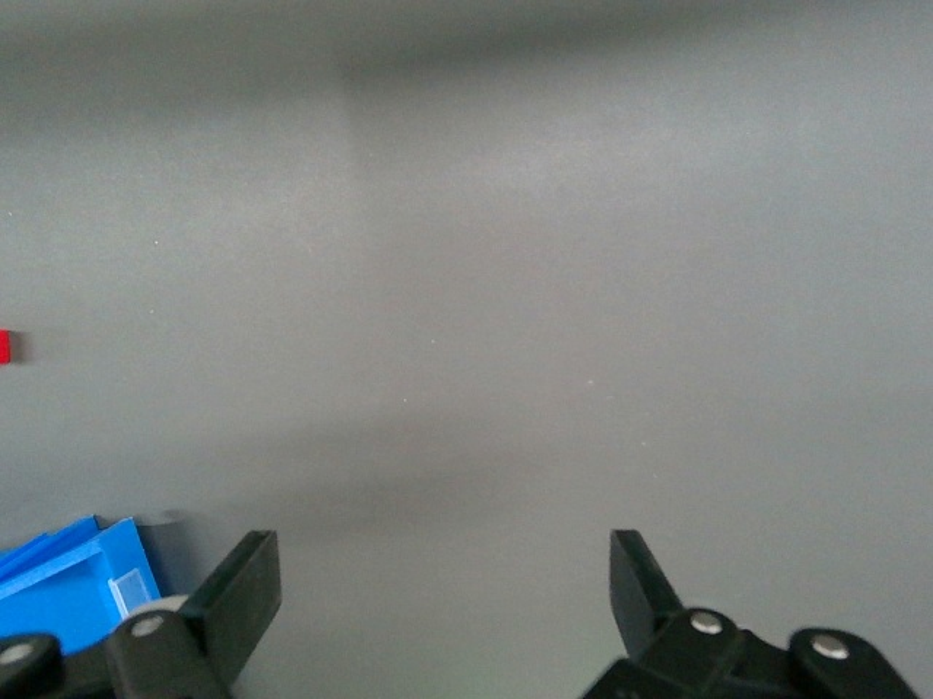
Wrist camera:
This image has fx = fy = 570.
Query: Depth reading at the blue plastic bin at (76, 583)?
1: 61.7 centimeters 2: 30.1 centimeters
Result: 1
